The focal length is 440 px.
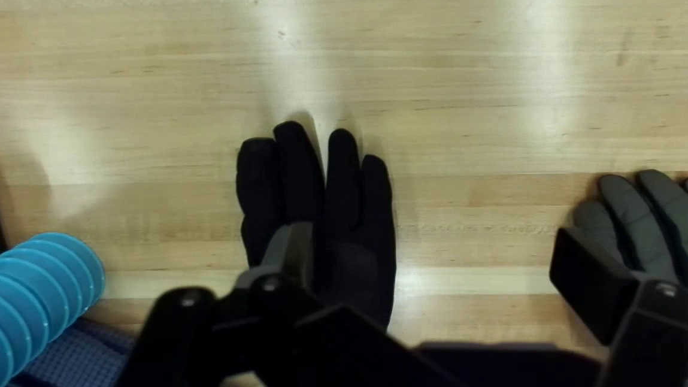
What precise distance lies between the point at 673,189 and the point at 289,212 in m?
0.28

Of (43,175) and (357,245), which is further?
(43,175)

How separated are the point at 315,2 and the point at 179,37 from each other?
10.3 cm

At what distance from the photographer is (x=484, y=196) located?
34.8cm

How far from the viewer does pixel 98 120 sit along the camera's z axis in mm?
347

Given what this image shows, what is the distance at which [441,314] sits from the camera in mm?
383

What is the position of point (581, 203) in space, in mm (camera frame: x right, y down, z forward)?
(185, 8, 338)

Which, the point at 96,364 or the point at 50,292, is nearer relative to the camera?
the point at 50,292

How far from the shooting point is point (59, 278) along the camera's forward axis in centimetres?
33.7

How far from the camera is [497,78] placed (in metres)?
0.32

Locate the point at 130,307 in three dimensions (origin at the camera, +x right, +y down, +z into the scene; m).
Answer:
(-0.190, 0.102, 0.396)

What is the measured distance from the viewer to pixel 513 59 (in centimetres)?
31.6

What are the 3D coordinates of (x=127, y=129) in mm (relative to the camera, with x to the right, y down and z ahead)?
(-169, -50, 348)

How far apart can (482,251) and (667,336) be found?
279 mm

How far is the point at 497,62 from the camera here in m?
0.32

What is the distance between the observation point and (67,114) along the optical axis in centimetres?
34.7

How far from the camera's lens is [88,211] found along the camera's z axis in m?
0.37

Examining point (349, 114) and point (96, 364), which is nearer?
point (349, 114)

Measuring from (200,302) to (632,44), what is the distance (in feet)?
1.11

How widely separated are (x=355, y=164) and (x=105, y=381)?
0.27 m

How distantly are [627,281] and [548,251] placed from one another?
25.3 cm
